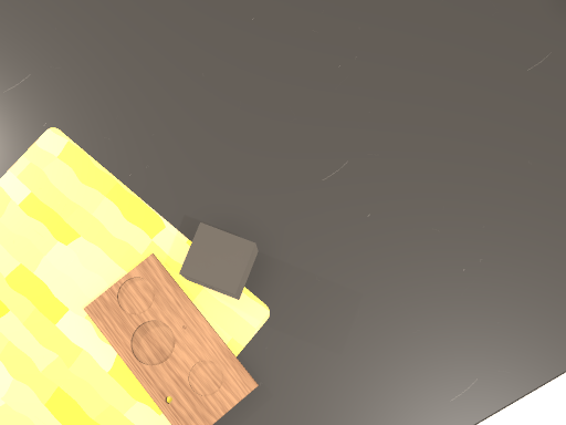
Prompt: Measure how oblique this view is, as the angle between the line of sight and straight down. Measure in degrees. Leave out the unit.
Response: 13

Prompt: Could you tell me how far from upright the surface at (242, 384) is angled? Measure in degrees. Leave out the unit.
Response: 90

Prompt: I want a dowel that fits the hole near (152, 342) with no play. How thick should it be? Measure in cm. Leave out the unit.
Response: 5.0

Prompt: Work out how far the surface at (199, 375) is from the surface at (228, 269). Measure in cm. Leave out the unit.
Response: 12.8

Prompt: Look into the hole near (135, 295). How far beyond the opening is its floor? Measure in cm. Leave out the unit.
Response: 0.4

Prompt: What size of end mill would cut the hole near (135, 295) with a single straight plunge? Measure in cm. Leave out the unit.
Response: 4.3

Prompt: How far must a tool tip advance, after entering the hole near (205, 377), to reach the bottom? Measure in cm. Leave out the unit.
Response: 0.3

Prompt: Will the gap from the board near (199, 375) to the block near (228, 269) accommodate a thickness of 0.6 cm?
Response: Yes.

